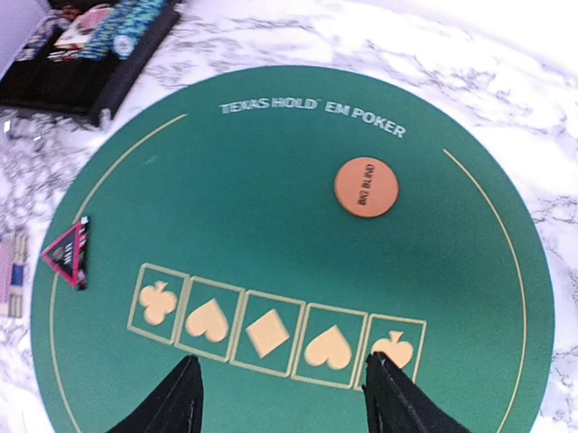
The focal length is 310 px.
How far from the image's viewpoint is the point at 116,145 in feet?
0.910

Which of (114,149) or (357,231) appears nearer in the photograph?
(357,231)

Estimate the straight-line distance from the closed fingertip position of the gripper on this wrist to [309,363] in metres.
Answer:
0.121

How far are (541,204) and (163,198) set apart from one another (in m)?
0.339

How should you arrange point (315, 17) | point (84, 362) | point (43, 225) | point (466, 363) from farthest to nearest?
point (315, 17) → point (43, 225) → point (84, 362) → point (466, 363)

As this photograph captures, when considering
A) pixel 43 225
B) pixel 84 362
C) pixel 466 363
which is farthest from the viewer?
pixel 43 225

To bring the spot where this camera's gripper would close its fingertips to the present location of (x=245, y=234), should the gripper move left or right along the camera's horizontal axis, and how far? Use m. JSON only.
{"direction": "left", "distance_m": 0.029}

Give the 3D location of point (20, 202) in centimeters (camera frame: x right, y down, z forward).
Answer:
(-31.0, -1.4, 27.9)

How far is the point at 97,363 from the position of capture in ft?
0.703

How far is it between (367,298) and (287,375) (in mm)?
79

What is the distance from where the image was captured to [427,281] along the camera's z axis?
208 mm

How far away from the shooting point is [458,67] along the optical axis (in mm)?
267

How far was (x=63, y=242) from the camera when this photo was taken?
0.241m

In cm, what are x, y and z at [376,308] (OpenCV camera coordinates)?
(6.7, 6.7, 20.7)

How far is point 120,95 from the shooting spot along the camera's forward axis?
0.940 ft

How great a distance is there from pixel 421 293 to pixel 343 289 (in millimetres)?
58

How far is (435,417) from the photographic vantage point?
5.5cm

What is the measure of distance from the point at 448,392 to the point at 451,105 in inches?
9.83

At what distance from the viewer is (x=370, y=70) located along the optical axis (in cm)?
27.3

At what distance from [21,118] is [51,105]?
0.123 metres

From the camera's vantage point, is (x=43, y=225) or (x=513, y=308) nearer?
(x=513, y=308)

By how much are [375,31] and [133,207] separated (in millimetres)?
306

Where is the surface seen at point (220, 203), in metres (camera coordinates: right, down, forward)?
(-0.048, -0.009, 0.245)

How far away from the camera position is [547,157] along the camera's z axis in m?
0.228

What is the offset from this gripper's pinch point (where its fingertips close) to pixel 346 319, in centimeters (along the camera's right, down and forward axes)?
(4.5, 2.3, 11.4)

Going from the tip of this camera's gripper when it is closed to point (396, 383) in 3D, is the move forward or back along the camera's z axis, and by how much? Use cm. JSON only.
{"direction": "back", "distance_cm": 2.2}

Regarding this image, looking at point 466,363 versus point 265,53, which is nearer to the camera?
point 466,363
